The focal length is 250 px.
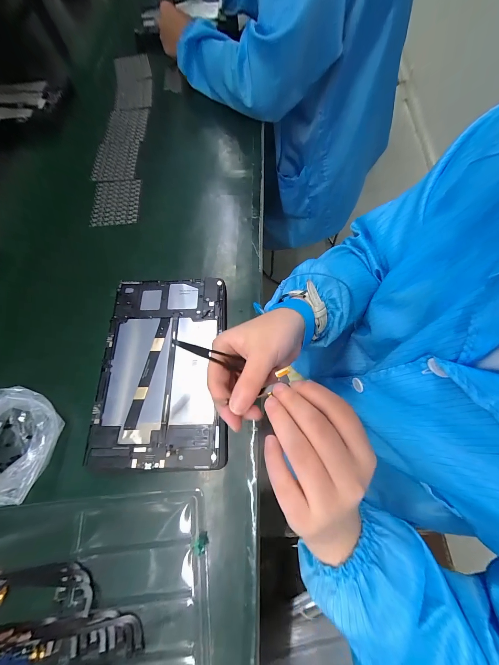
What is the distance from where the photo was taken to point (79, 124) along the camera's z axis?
567mm

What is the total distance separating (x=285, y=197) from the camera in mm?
681

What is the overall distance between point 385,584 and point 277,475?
11.5 centimetres

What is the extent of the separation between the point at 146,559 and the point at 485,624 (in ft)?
0.955

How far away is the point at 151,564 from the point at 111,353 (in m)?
0.234

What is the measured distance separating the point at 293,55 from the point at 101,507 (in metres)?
0.695

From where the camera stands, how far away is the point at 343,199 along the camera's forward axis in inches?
28.74

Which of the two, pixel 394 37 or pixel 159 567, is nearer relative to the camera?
pixel 159 567

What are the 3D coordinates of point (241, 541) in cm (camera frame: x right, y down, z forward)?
(-0.8, 21.9, 26.5)

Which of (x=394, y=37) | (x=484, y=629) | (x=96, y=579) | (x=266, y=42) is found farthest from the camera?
(x=394, y=37)

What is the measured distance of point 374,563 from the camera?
7.15 inches

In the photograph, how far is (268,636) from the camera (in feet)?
1.411

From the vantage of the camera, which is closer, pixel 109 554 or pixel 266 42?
pixel 109 554

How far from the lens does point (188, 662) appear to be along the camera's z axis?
0.765 feet

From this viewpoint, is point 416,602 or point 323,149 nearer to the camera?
point 416,602

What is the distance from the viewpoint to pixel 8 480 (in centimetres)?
27.5

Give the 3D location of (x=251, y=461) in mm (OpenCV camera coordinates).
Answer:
(2, 149, 292)

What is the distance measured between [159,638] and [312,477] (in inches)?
9.85

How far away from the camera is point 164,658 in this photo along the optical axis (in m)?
0.233

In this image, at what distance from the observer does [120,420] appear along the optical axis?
0.980 feet

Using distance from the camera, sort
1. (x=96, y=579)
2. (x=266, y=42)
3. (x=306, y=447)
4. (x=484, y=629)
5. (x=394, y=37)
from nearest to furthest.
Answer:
(x=306, y=447) < (x=484, y=629) < (x=96, y=579) < (x=266, y=42) < (x=394, y=37)

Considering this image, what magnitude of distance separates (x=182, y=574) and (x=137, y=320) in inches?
11.25

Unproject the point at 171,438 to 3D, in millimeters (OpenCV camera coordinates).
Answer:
(-89, 120, 288)
